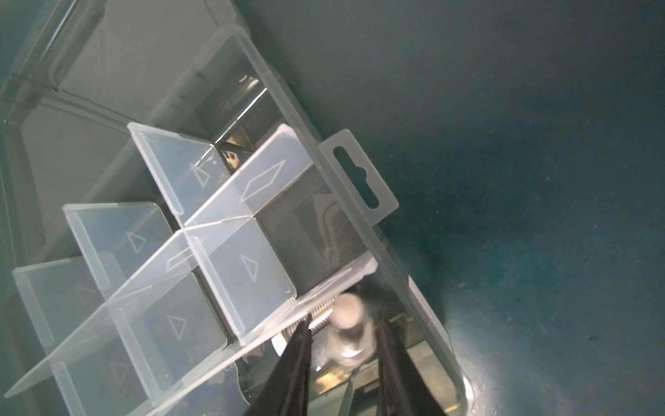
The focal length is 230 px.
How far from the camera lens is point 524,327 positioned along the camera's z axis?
129mm

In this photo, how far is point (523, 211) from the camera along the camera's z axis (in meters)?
0.127

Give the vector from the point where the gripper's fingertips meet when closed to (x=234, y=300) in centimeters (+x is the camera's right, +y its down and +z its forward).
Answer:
(-5.4, -0.3, 2.4)

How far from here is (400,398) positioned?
2.57 inches

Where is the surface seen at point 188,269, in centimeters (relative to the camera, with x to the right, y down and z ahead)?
(-11.8, 4.9, 17.9)

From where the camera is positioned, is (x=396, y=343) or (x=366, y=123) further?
(x=366, y=123)

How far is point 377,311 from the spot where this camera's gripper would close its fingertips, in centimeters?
6.0

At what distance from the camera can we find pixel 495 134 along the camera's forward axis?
13.0 centimetres

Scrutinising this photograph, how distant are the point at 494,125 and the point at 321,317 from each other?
0.470 feet

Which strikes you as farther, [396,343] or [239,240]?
[239,240]

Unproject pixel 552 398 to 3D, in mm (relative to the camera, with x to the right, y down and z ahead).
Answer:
(112, 100, 126)

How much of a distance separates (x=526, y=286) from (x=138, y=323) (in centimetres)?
22.7

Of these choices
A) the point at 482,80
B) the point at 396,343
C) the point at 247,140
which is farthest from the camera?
the point at 247,140

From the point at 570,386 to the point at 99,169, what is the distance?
39.8 centimetres

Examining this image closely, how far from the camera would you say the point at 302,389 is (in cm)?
6.6

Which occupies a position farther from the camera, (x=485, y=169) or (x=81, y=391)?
(x=81, y=391)

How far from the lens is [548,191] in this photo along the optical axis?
124 millimetres

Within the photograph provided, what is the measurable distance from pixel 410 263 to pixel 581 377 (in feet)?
0.323

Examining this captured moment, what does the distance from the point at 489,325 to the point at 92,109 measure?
1.249 ft

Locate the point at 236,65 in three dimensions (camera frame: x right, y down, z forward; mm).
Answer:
(-65, -77, 142)

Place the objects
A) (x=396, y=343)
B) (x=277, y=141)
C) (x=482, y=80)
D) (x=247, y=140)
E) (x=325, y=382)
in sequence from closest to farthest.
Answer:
(x=396, y=343) < (x=277, y=141) < (x=482, y=80) < (x=325, y=382) < (x=247, y=140)

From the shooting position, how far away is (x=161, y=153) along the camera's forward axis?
0.438ft

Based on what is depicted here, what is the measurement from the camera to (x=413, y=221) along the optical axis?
0.144 m

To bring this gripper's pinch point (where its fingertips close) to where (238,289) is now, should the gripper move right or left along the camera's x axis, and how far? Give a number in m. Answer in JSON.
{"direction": "left", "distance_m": 0.054}

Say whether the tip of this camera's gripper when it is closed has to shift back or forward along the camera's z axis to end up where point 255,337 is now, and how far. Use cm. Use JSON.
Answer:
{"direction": "forward", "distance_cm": 1.9}

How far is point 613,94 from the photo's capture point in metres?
0.115

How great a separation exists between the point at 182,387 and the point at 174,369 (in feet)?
0.071
